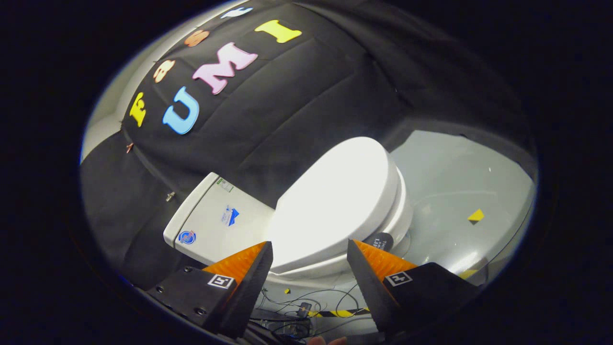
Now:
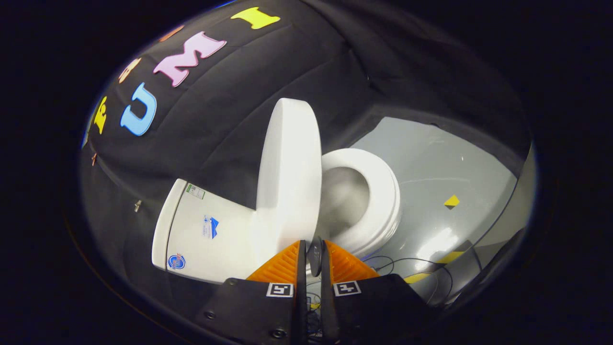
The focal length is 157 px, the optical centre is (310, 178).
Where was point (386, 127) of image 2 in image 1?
[416, 140]
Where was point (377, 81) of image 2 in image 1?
[404, 93]
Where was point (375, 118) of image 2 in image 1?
[406, 131]
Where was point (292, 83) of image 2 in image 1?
[321, 95]
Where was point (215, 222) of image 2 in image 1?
[236, 213]
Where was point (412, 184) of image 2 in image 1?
[437, 197]
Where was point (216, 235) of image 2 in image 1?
[233, 224]
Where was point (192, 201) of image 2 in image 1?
[219, 192]
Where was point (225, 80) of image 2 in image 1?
[261, 91]
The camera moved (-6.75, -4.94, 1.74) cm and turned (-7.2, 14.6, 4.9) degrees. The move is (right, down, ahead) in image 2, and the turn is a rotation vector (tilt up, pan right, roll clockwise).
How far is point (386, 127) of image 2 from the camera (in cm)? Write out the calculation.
Match in image 1: (416, 140)
Lens distortion: too large to triangulate
Depth by eye ≈ 82.4 cm
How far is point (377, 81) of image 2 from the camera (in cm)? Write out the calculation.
Match in image 1: (404, 93)
Lens distortion: too large to triangulate
Depth by eye ≈ 68.4 cm
